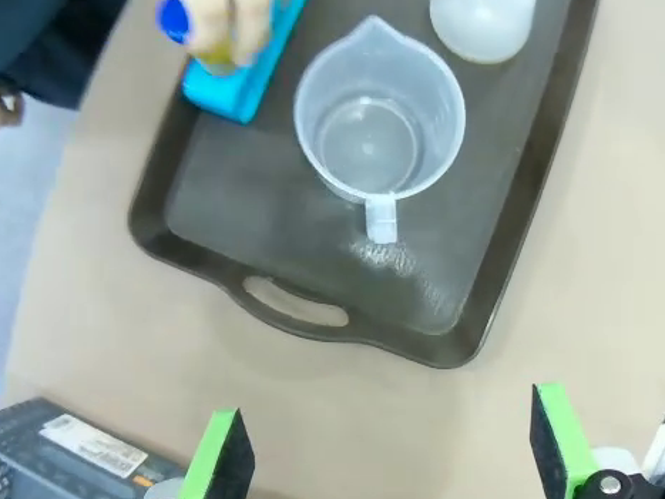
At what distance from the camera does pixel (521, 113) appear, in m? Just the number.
0.394
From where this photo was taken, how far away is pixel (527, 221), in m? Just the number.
0.370
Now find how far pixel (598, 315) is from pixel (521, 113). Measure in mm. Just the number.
185
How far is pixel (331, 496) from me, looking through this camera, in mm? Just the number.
409
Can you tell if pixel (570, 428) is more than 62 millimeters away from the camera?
Yes
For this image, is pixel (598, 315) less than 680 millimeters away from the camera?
Yes
